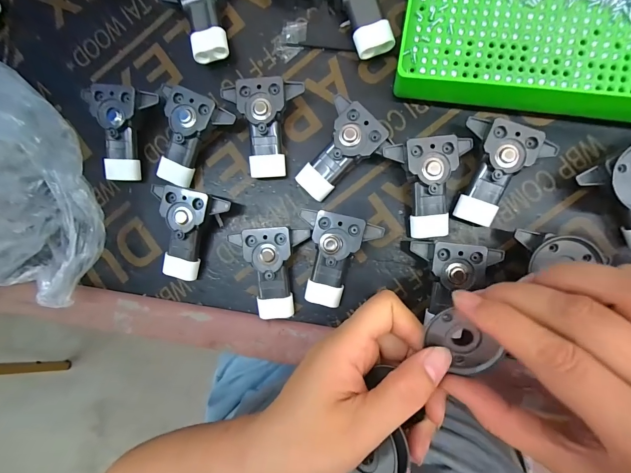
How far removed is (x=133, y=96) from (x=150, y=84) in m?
0.032

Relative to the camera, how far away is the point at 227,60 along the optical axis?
0.243 metres

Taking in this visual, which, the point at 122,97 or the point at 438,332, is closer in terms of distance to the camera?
the point at 438,332

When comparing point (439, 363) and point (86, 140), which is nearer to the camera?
point (439, 363)

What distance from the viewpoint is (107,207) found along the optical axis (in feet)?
0.810

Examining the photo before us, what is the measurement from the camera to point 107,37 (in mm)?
253

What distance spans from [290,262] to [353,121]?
109 millimetres

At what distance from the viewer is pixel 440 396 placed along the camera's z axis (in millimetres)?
176

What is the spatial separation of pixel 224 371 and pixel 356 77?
0.407 m

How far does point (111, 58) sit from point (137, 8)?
4.4cm

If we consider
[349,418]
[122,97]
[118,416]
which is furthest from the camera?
[118,416]

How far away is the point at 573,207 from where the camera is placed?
223 mm

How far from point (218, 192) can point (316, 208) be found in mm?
76

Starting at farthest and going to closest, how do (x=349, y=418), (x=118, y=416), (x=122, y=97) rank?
(x=118, y=416) > (x=122, y=97) > (x=349, y=418)

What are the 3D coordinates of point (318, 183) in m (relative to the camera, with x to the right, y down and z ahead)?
(0.002, -0.038, 0.224)

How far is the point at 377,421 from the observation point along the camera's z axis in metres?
0.158

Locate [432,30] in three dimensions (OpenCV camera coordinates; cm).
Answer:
(8.0, -14.1, 21.9)

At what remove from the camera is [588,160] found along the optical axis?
0.725 feet

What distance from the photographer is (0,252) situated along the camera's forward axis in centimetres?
21.9

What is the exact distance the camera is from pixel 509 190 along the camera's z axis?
0.226 meters

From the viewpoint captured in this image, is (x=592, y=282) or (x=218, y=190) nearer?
(x=592, y=282)

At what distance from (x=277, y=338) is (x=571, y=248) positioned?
7.80 inches

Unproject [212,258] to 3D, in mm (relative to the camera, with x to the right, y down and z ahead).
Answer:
(-79, 17, 244)
